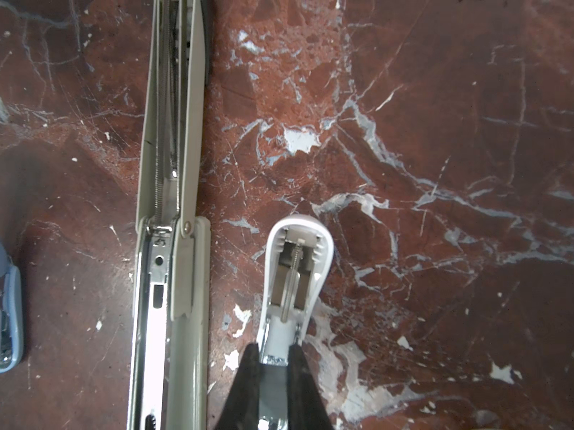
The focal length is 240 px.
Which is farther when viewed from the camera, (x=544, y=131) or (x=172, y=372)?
(x=544, y=131)

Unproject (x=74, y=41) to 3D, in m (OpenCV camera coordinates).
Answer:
(-0.139, -0.107, 0.150)

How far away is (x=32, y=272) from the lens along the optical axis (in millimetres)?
141

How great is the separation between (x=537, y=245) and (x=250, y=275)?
15.3 cm

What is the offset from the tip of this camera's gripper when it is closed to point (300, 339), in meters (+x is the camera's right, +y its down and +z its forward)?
(0.014, 0.006, 0.025)

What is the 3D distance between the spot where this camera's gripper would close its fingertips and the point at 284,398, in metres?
0.014

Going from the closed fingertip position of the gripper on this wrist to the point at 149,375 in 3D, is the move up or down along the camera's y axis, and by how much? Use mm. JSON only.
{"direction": "down", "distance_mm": 19}

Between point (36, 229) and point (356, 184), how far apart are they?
0.199m

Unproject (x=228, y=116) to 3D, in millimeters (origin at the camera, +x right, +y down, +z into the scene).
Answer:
(-36, -55, 144)

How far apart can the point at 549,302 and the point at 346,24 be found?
0.587 ft

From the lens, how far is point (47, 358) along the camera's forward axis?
13.7 centimetres

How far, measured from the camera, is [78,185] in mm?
144

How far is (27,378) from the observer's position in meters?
0.137

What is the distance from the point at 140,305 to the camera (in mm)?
111

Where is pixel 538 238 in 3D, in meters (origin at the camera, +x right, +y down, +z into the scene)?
(0.131, 0.012, 0.137)

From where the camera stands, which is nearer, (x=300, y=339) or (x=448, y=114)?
(x=300, y=339)

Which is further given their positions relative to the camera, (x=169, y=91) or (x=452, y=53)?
(x=452, y=53)

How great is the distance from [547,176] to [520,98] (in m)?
0.042

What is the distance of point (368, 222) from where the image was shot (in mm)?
139

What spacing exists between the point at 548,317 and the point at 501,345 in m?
0.027

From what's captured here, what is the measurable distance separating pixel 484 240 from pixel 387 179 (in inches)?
2.31

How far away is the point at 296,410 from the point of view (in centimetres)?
6.2

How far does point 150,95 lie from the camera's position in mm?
119

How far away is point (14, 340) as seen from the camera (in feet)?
0.435

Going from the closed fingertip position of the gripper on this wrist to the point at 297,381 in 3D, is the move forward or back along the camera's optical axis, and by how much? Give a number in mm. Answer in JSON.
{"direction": "back", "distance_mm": 22}
